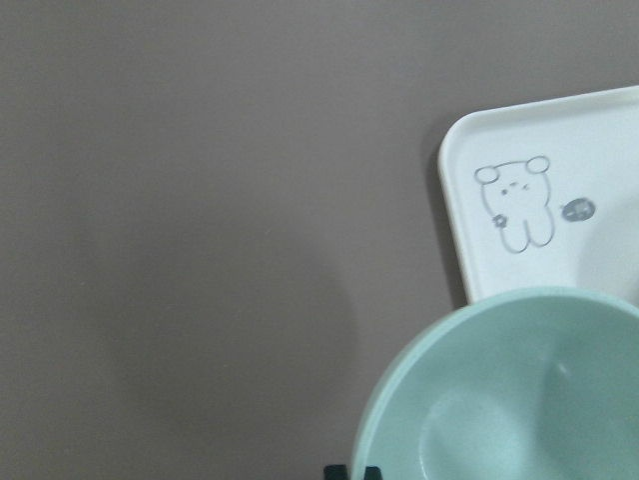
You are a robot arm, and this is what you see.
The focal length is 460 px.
Prompt: Which is at a greater distance from the camera, the spot at pixel [593, 465] or the spot at pixel [395, 328]?
Response: I'd go with the spot at pixel [395, 328].

Prompt: Can you see whether the spot at pixel [582, 234] or the spot at pixel [44, 432] is farther from the camera?
Response: Looks like the spot at pixel [582, 234].

Prompt: Can you tell how far the spot at pixel [213, 391] is from the camera?
Response: Approximately 29.1 centimetres.

Prompt: Looking at this photo, what's the depth of the spot at pixel [583, 424]?
Response: 19.9 centimetres.

